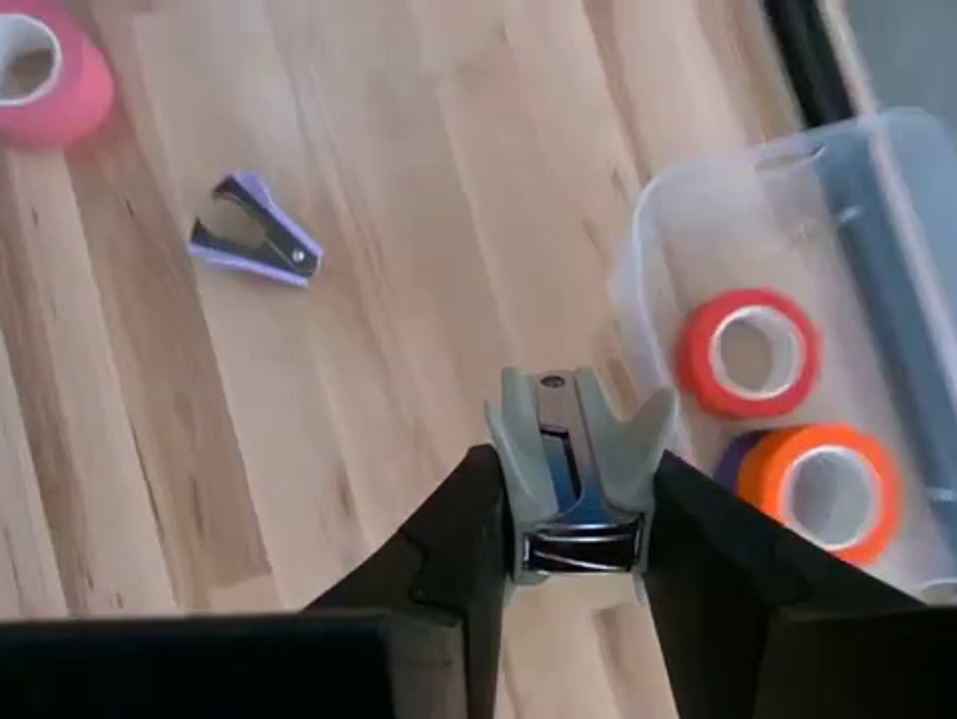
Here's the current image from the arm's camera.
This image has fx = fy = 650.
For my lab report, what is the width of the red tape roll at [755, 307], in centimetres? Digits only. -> 6.4
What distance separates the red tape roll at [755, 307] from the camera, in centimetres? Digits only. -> 30.1
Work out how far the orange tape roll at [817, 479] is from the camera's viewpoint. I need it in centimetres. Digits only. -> 27.7
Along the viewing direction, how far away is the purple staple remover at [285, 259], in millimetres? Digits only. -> 302
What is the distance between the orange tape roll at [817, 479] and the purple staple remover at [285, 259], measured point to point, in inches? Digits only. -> 10.2
